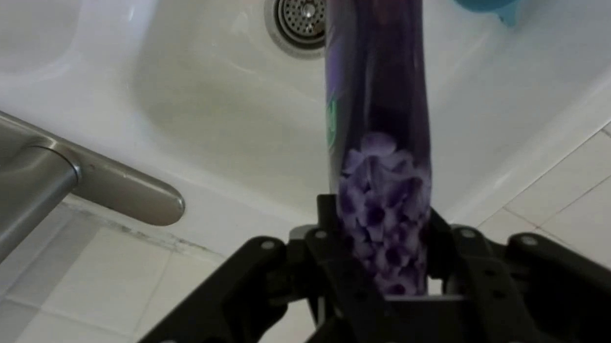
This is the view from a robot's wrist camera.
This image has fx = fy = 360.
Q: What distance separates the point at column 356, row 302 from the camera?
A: 86 millimetres
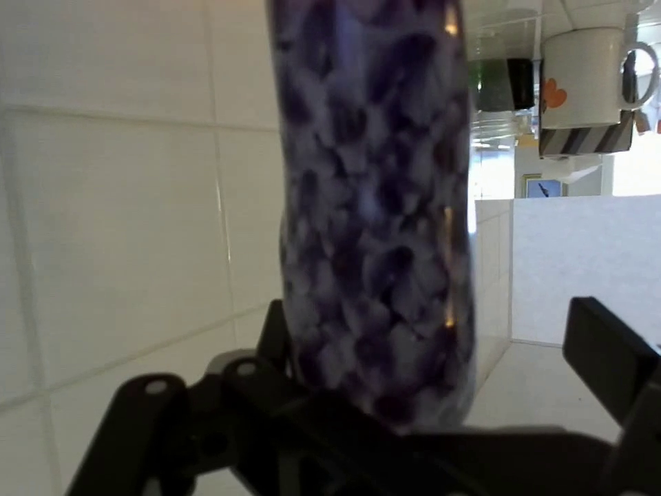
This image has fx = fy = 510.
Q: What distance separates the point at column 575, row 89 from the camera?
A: 558 millimetres
